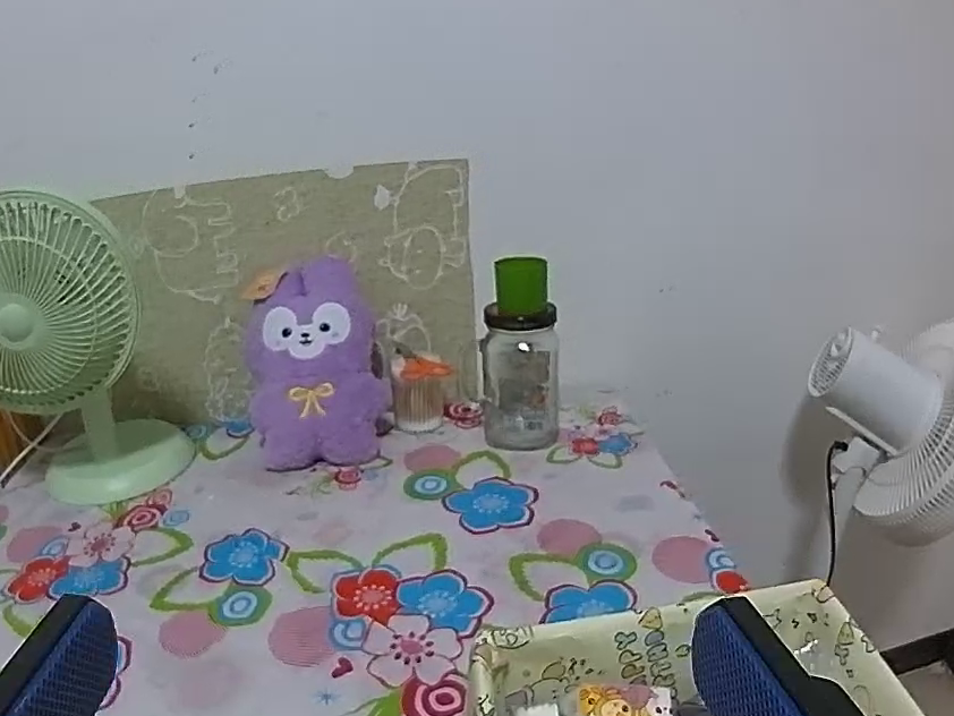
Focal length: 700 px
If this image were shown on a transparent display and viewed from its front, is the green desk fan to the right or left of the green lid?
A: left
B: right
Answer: A
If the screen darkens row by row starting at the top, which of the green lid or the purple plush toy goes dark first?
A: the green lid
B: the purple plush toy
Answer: A
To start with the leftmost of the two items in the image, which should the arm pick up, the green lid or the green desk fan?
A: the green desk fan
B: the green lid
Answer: A
